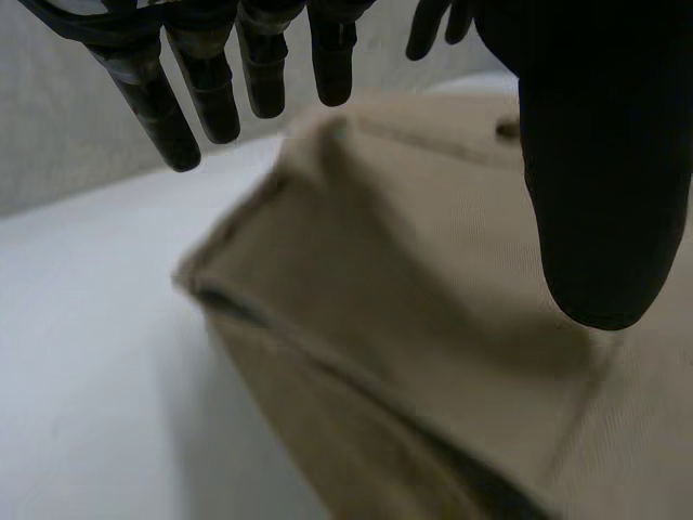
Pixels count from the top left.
Please tell me the depth of the point at (282,122) as seen from the camera. Answer in cm. Just the number. 68.4
quick q: the point at (53,228) under 100 cm from the cam? yes
I'm checking: the point at (121,197) further than 100 cm from the camera? no
what's the gap in depth from the point at (210,170) to the point at (462,62)
Answer in cm. Just the number. 19.2
Which is nearer to the camera, would you say: the point at (297,80) or the point at (44,59)? point at (44,59)
What's the as-the-crow-flies distance from the point at (462,62) to the point at (210,170) in cm? Just the number. 53.3
